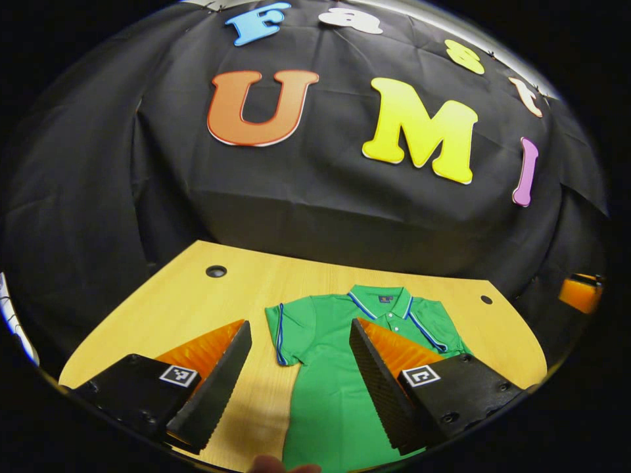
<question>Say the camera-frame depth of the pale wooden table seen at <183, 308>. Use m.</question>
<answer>The pale wooden table seen at <183, 308> lies at roughly 0.318 meters from the camera.</answer>
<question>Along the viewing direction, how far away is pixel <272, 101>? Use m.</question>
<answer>The range from the camera to pixel <272, 101> is 0.446 meters.</answer>
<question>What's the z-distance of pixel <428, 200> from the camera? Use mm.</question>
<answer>Along the camera's viewing axis, pixel <428, 200> is 505 millimeters out.</answer>
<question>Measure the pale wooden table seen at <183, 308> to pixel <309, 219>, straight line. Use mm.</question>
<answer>Going straight from the pale wooden table seen at <183, 308> to pixel <309, 219> covers 386 millimeters.</answer>
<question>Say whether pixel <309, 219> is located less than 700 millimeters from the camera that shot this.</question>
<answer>Yes</answer>
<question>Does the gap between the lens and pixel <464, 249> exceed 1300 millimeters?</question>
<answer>No</answer>
